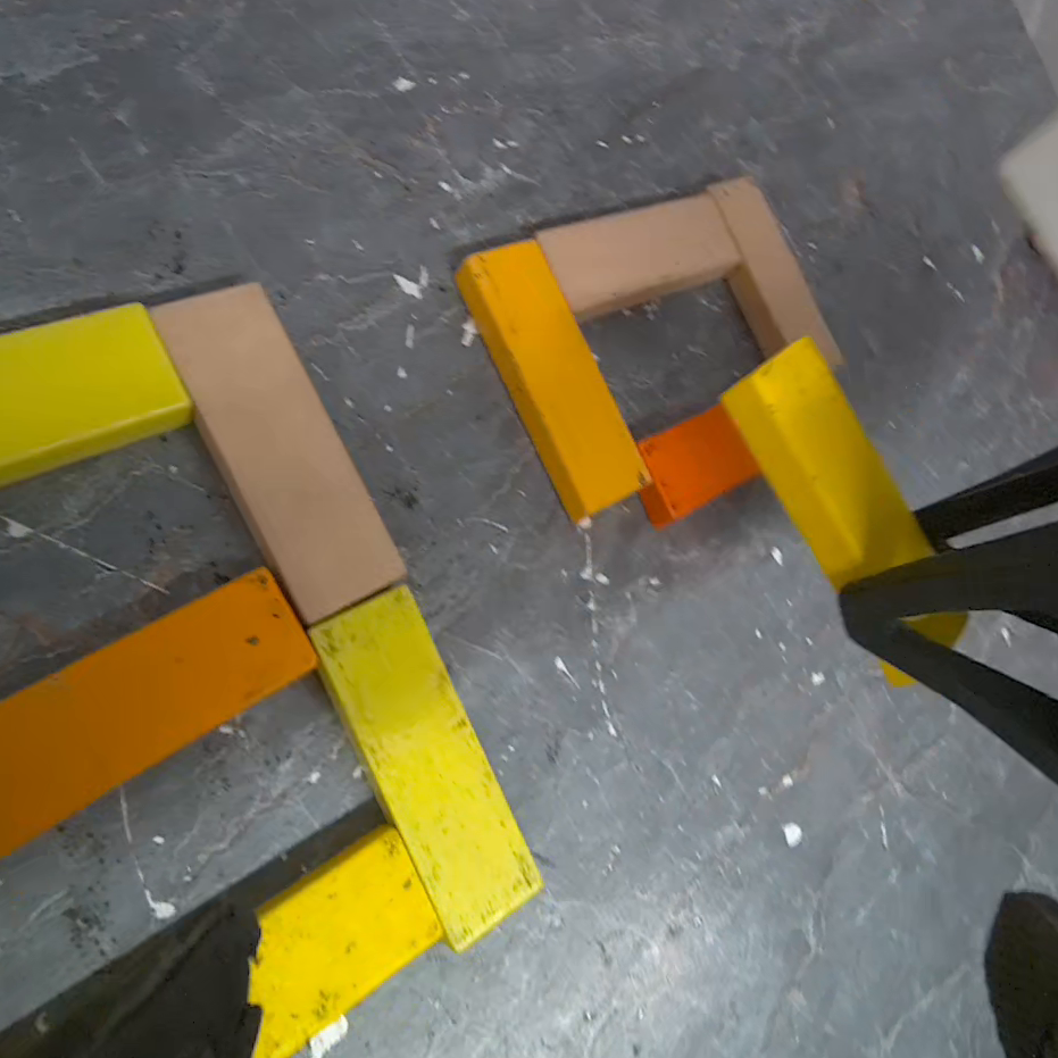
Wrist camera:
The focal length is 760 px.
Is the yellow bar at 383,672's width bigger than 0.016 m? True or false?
true
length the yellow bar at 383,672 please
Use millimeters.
88 mm
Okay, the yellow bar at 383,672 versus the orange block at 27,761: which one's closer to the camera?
the orange block
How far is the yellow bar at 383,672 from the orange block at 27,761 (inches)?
3.0 in
